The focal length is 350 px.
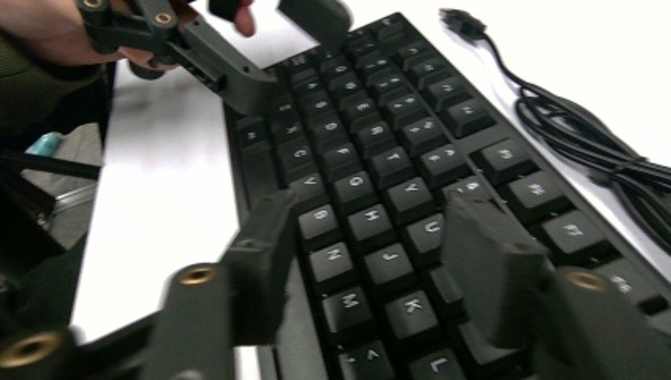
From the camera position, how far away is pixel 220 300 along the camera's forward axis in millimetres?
61

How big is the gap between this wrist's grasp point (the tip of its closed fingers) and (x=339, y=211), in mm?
36

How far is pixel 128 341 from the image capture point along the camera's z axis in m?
0.062

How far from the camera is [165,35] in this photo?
138 millimetres

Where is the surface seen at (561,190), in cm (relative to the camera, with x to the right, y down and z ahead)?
(8.1, 0.0, 12.2)

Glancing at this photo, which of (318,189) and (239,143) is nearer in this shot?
(318,189)

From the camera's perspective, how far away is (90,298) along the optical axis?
0.545 feet

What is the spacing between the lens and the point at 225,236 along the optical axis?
0.169 m

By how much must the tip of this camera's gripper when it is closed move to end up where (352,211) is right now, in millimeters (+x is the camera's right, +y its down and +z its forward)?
(-2, 2, 29)

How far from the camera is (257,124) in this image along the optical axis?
189 millimetres

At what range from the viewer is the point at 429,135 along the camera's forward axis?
15.2 centimetres

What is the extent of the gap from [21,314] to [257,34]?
27.4 centimetres

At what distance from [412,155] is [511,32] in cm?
13.1

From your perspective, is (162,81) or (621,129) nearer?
(621,129)

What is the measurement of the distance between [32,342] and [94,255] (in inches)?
6.03

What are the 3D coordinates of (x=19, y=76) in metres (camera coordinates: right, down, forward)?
(-0.188, -0.068, 0.204)

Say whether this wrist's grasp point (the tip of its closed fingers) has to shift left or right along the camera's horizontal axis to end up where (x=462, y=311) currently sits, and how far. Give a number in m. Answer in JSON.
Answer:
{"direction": "right", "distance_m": 0.032}

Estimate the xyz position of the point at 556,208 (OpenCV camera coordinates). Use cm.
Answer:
(7.8, 0.6, 12.0)

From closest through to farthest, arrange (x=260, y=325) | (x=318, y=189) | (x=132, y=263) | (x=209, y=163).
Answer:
(x=260, y=325) < (x=318, y=189) < (x=132, y=263) < (x=209, y=163)

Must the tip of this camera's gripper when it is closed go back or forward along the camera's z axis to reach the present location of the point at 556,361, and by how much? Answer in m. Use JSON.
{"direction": "back", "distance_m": 0.054}

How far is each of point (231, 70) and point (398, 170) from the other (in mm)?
79

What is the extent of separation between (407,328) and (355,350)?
0.71 inches

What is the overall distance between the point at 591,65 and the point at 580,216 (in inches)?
4.59

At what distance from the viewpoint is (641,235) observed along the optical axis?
0.421 feet

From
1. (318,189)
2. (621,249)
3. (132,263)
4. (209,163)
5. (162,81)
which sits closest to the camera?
(621,249)

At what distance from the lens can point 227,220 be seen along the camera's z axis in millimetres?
175
